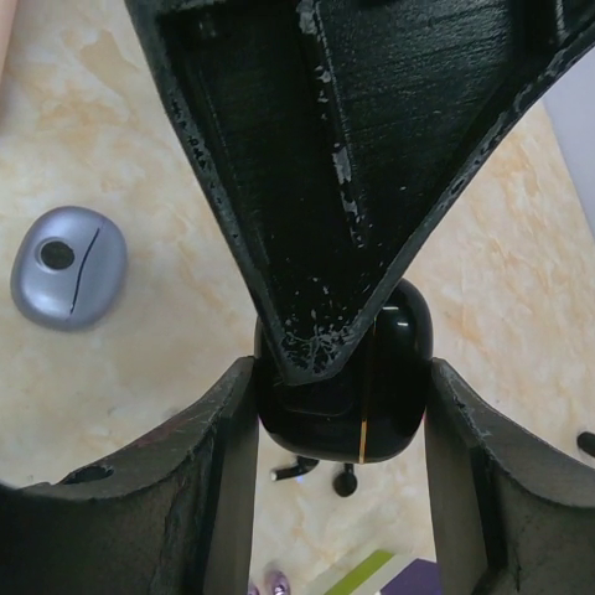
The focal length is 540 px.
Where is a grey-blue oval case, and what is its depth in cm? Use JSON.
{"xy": [71, 259], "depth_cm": 25.7}
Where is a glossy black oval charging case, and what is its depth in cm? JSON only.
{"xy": [345, 418], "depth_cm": 13.0}
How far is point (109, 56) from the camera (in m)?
0.318
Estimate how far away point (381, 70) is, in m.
0.089
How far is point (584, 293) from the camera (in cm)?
56.9
